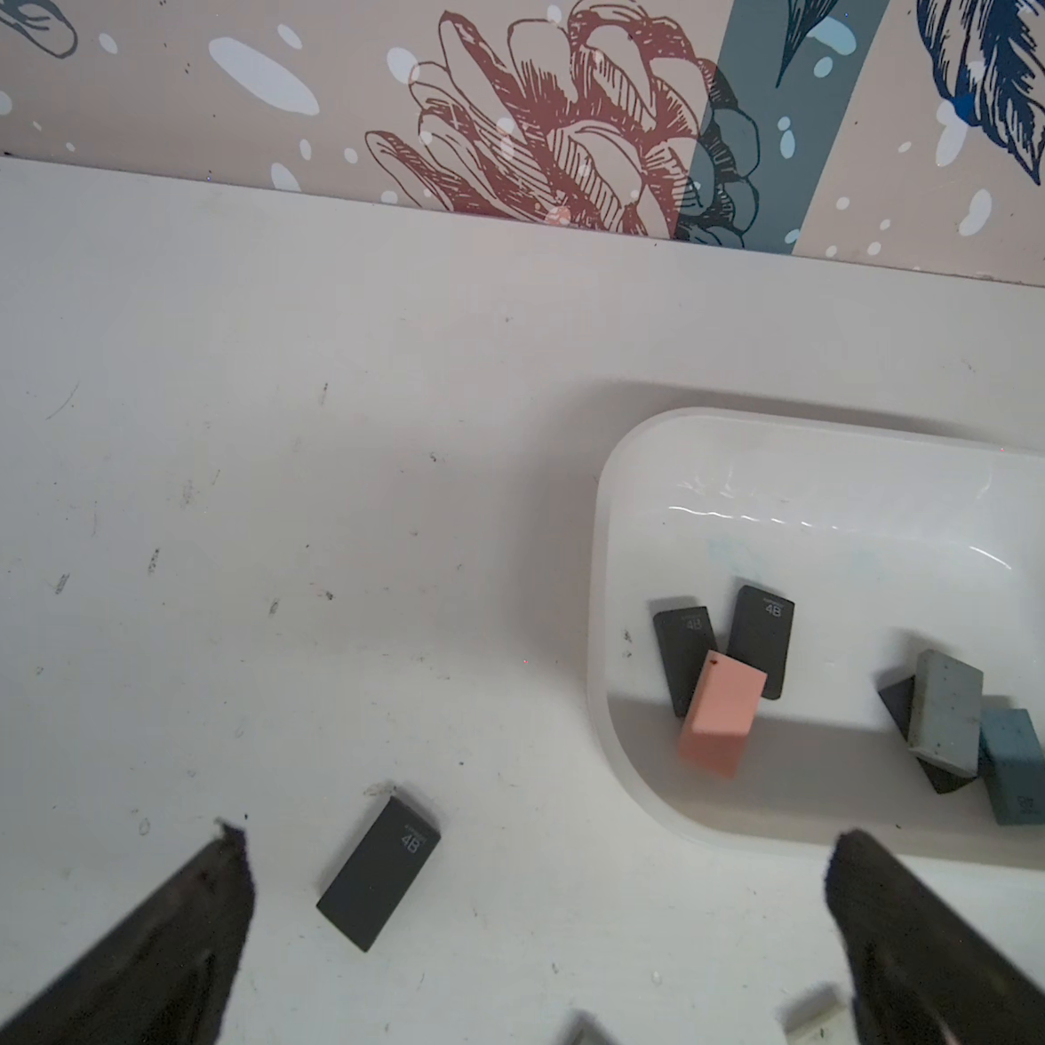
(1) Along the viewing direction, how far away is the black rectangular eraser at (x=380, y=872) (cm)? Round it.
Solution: 23 cm
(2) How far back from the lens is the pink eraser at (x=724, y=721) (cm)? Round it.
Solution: 25 cm
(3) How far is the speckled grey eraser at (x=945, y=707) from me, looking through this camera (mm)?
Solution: 258 mm
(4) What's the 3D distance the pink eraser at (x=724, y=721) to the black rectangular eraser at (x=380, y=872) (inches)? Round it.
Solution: 6 in
